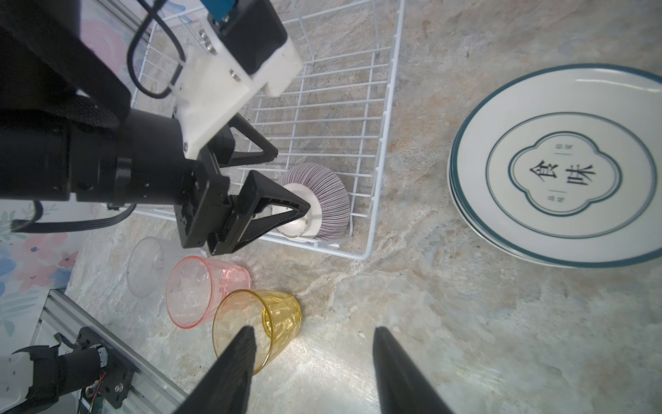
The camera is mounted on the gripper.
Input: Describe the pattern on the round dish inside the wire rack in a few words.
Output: Thin dark purplish and white stripes.
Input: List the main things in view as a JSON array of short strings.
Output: ["robot arm with black gripper", "white wire rack", "striped dish", "stack of plates", "yellow cup", "pink cup", "clear cup", "marble-patterned tabletop", "black gripper fingers at the bottom edge"]
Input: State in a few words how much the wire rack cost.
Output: Can't tell from the photo.
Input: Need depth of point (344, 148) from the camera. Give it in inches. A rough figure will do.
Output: The photo places point (344, 148) at a depth of 14in.
